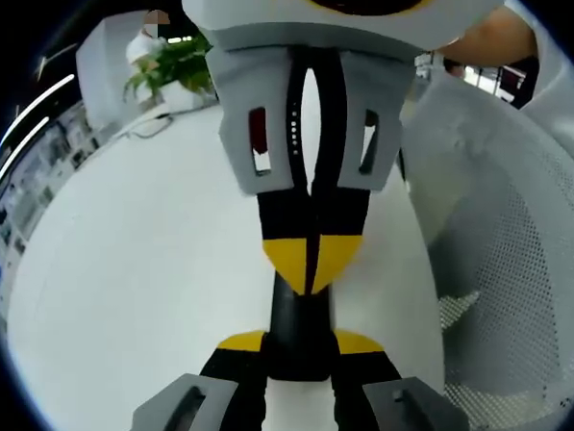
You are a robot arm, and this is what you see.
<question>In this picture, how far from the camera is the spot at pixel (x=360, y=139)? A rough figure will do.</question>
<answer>7 cm</answer>
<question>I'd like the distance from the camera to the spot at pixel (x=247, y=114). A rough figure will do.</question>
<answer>7 cm</answer>
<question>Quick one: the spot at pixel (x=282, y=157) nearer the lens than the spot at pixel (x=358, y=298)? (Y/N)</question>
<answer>Y</answer>
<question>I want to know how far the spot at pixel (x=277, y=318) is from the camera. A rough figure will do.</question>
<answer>12 cm</answer>
